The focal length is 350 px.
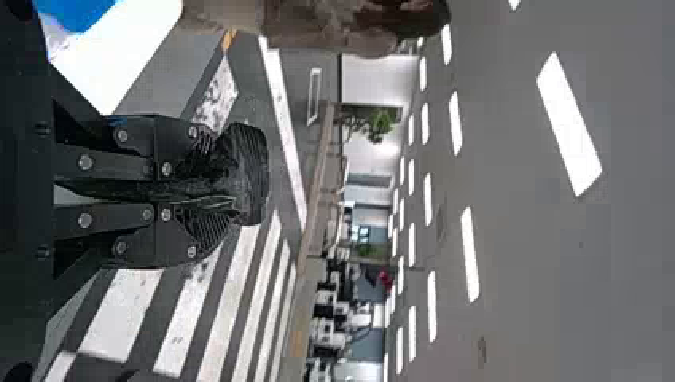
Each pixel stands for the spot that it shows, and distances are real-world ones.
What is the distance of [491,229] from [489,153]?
996mm

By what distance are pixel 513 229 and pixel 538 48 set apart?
177.1 centimetres

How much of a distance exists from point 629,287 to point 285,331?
552.6 centimetres

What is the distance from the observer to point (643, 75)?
1.929m

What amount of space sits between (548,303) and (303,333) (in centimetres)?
551.2

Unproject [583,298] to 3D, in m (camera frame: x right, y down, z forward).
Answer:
(1.575, 0.715, 2.242)

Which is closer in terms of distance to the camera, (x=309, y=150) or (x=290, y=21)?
(x=290, y=21)

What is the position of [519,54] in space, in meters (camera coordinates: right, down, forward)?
(1.913, -1.457, 3.711)

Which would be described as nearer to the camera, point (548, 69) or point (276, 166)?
point (548, 69)

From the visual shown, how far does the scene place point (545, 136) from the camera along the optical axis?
9.768 ft

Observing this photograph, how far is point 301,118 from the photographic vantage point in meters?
6.123

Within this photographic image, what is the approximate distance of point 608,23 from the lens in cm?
227.7

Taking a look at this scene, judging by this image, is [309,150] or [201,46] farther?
[309,150]

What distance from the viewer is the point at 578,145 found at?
2459 mm

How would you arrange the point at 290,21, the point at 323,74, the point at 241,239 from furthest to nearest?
the point at 323,74 > the point at 241,239 > the point at 290,21

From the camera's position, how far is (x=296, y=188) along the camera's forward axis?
617.8cm

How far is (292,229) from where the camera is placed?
6.057 meters

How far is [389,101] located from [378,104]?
0.402 metres

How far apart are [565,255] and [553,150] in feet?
2.863

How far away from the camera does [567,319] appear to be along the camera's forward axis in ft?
7.869

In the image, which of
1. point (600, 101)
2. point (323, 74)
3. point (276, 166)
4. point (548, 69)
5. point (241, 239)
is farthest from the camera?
point (323, 74)

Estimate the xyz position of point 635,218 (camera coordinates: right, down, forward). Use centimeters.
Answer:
(157.8, 15.9, 184.4)

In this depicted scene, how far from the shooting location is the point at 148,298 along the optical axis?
6.819ft
